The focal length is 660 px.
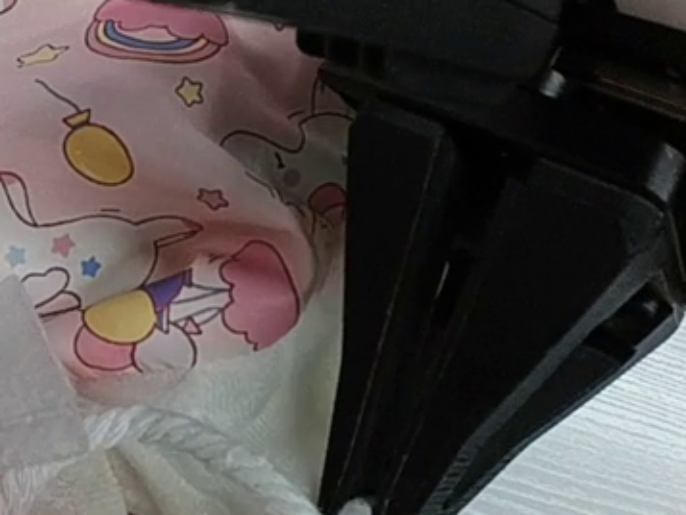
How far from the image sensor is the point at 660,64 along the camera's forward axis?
0.09 m

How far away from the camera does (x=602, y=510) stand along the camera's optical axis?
25.5 cm

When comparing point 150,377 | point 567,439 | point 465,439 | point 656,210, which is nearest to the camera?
point 656,210

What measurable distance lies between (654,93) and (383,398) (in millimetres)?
69

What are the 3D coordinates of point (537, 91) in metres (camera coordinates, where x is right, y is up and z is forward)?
(0.030, 0.026, 0.097)

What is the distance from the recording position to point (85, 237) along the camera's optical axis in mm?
130

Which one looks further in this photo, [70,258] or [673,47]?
[70,258]

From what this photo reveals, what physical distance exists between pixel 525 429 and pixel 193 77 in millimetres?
100

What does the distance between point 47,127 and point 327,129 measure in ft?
0.20

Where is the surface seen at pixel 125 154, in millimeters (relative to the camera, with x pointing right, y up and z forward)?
(-45, 21, 129)

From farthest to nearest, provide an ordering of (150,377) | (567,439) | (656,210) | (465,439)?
(567,439), (150,377), (465,439), (656,210)

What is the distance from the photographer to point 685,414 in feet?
0.86

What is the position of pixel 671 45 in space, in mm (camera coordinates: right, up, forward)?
(48, 32, 86)

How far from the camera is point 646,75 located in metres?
0.09

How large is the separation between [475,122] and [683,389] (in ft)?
0.74

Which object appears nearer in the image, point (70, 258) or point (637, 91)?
point (637, 91)

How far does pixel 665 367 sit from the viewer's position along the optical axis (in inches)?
10.49

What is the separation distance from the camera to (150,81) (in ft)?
0.43

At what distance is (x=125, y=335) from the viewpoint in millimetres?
125

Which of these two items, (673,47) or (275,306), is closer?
(673,47)

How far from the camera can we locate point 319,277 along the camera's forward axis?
0.14 metres

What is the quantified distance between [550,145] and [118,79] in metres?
0.09

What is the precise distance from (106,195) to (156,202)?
11 millimetres
